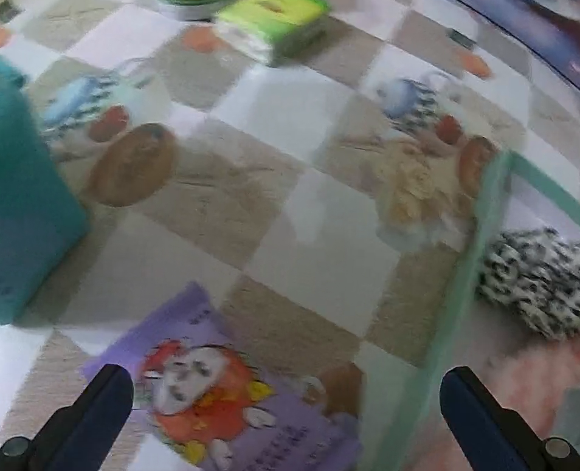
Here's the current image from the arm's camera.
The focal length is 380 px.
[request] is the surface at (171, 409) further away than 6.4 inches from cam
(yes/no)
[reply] no
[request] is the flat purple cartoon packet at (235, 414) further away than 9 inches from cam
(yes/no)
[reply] no
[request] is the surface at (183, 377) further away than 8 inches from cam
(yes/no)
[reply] no
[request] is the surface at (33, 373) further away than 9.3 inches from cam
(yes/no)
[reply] no
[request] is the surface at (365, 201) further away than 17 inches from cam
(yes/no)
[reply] no
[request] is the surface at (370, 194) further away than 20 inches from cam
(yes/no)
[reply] no
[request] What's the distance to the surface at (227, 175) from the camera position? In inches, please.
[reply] 7
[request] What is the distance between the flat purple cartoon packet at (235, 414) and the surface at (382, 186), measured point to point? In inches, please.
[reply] 5
